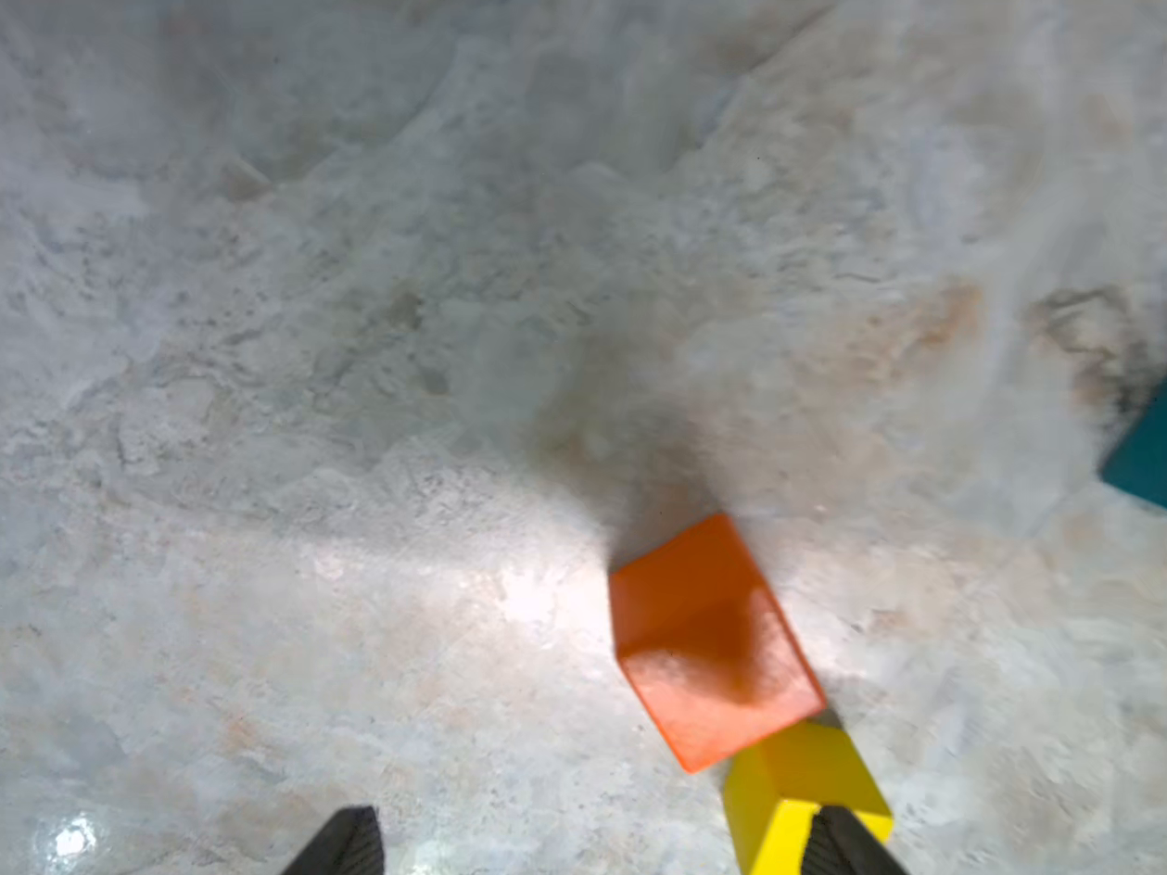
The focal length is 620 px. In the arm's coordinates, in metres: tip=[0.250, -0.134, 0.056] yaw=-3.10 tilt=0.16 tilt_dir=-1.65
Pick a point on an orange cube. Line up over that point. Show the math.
Orange cube: at (713, 663)
Spot straight below the gripper: (583, 650)
Offset right in the picture ≈ 0.023 m
Offset up in the picture ≈ 0.015 m (measured in the arm's xy plane; from this camera angle, the point appears below the landing spot)
Picture right, in the arm's axes = (cos(yaw), sin(yaw)) = (cos(-3.10), sin(-3.10)) = (-0.999, -0.042)
Picture up, in the arm's axes = (-sin(yaw), cos(yaw)) = (0.042, -0.999)
Move = offset right × picture right + offset up × picture up = 0.023 × (-0.999, -0.042) + 0.015 × (0.042, -0.999) = (-0.022, -0.016) m
Goal = tip + move = (0.250, -0.134) + (-0.022, -0.016) = (0.228, -0.150) m
Distance to move = √((-0.022)² + (-0.016)²) = 0.027 m
Lined up already (within 0.02 m)? 0.027 ≥ 0.02, so no
